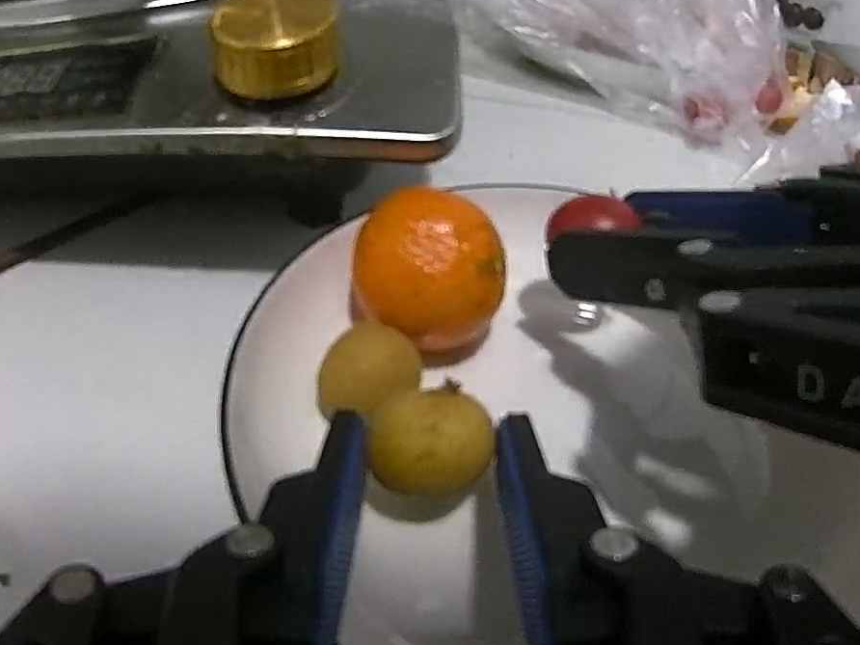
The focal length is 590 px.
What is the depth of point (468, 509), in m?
0.131
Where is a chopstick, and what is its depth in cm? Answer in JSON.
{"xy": [117, 212], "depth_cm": 22.7}
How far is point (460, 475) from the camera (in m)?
0.113
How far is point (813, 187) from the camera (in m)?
0.133
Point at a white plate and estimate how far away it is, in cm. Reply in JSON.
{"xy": [732, 495], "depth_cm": 13.7}
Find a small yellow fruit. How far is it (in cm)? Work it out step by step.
Position in the image: (427, 443)
Edge pixels: (419, 390), (442, 498)
Size in the image = √((442 − 419)² + (498 − 390)²) = 110 px
Real size ≈ 2.2 cm
Distance = focal length × real size ÷ size in the image = 590 × 2.2 ÷ 110 = 11.8 cm
